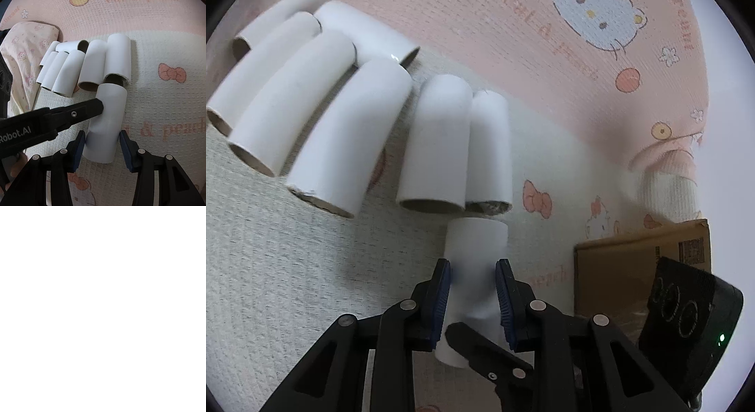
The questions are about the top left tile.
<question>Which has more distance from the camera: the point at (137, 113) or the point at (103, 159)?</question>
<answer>point at (137, 113)</answer>
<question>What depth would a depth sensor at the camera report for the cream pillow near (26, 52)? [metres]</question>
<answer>0.21</answer>
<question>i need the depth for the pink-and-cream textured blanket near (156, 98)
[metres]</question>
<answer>0.13</answer>
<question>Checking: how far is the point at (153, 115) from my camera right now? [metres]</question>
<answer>0.13</answer>
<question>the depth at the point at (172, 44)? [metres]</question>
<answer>0.14</answer>
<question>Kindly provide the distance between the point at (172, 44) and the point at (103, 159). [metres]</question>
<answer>0.24</answer>
